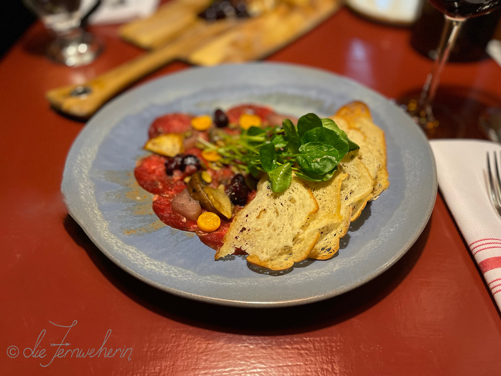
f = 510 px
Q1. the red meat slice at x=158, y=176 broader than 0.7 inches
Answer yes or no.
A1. Yes

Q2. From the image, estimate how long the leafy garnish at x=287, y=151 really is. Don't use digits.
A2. Four inches

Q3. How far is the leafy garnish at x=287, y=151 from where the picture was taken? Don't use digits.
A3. Fourteen inches

